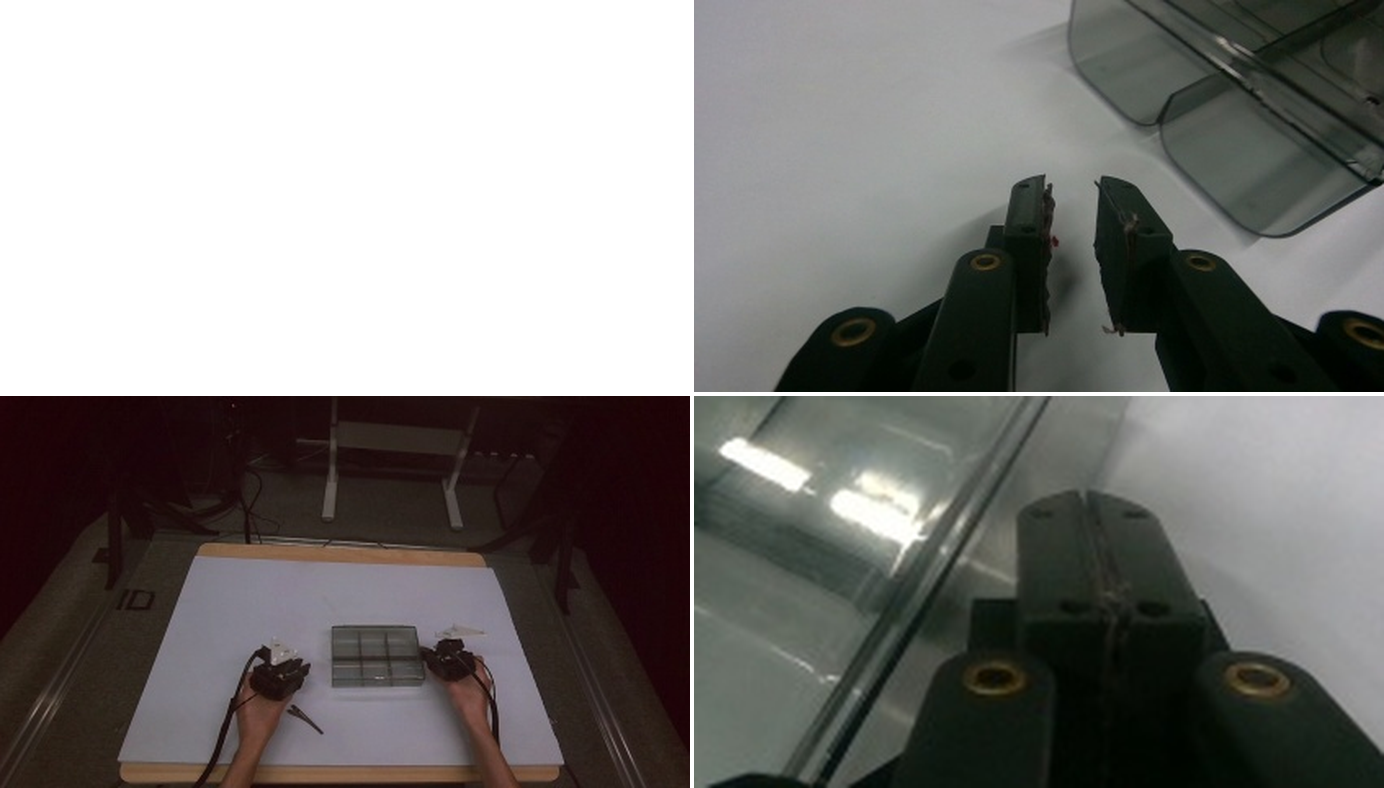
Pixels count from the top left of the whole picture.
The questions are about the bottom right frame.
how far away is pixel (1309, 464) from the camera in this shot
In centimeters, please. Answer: Its depth is about 13.6 centimeters.
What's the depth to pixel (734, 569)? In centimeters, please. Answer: Depth: 13.3 centimeters.
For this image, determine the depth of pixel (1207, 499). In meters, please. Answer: It's 0.134 meters away.
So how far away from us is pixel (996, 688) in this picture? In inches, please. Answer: I'd say 2.9 inches.
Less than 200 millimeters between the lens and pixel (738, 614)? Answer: Yes.
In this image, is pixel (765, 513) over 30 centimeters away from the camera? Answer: No.
